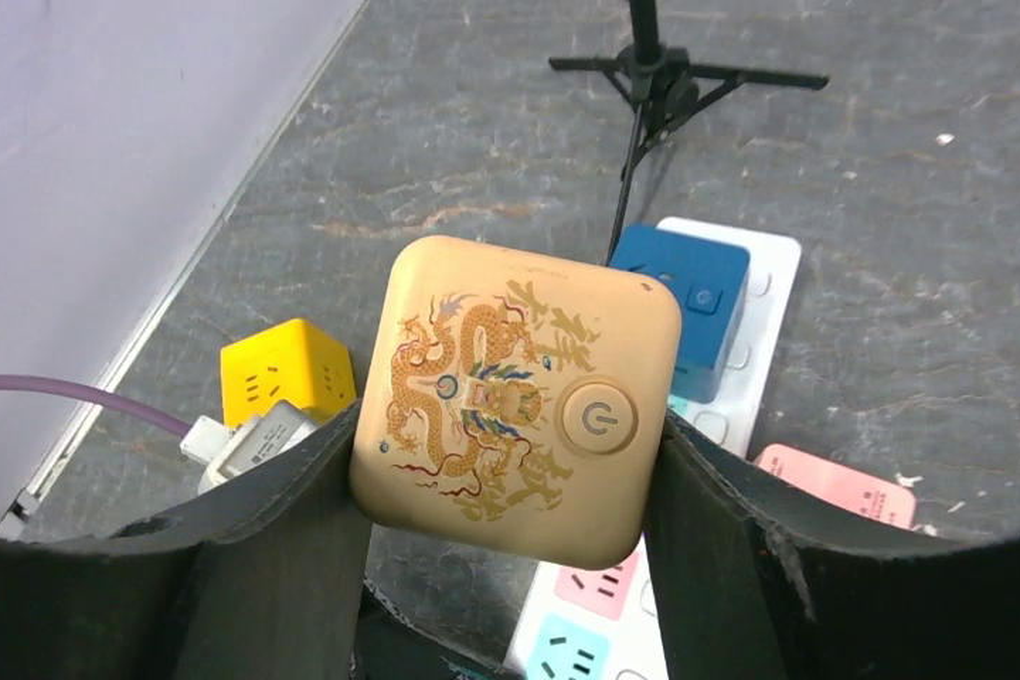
in this photo, which way does the white power strip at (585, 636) have to slide to end up at the yellow cube adapter: right or left?
(A) left
(B) right
(A) left
Against the yellow cube adapter, is the round button nearer to or farther from the camera? Choose closer or farther.
(A) farther
(B) closer
(B) closer
In the frame, which way do you look from the white power strip to find the round button: down or up?
(A) up
(B) down
(A) up
Looking from the white power strip in the image, is the yellow cube adapter up or down?
(A) up
(B) down
(A) up
left or right: which way does the yellow cube adapter go to reach the round button?
(A) left
(B) right
(B) right
Imagine the robot picked up the round button and placed it at the white power strip. Would it have moved the object closer to the camera or farther from the camera?
(A) closer
(B) farther
(B) farther
Does the round button have a width below 3 centimeters?
(A) Yes
(B) No
(A) Yes
